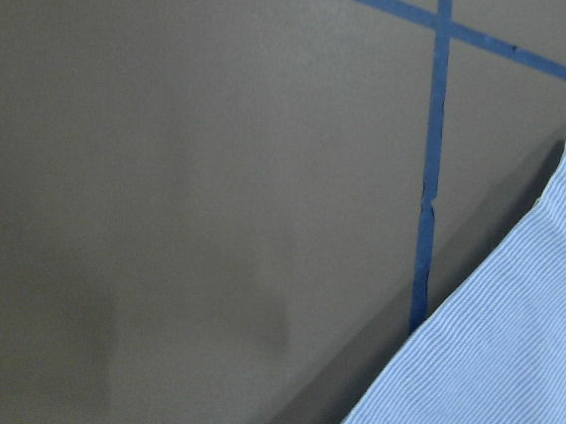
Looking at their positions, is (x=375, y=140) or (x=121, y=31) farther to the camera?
(x=375, y=140)

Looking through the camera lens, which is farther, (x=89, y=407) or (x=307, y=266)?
(x=307, y=266)

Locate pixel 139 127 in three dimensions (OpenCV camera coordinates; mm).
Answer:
(-59, -35, 189)

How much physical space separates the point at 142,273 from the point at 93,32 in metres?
0.10

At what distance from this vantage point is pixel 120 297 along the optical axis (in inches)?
7.03

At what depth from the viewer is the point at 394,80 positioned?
0.774 feet

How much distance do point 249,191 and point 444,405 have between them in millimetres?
136

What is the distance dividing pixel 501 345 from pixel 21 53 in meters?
0.25

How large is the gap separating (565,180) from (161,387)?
0.23m

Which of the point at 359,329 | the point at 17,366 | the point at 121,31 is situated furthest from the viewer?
the point at 359,329

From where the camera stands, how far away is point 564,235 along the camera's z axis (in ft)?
0.81

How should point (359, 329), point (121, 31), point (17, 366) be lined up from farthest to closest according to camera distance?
1. point (359, 329)
2. point (121, 31)
3. point (17, 366)

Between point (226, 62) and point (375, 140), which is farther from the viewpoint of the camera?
point (375, 140)

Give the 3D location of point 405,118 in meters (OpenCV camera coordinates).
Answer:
(0.063, -0.048, 0.236)

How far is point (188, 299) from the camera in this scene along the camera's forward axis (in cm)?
18.7

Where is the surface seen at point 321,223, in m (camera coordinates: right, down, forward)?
(0.018, 0.005, 0.214)

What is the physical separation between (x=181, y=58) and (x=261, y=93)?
0.04 meters

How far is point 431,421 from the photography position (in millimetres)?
213

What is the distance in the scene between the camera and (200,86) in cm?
19.9

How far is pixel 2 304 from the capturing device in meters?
0.17

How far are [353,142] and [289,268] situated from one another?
2.74 inches

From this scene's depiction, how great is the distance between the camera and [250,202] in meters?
0.20

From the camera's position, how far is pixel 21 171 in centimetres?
17.3
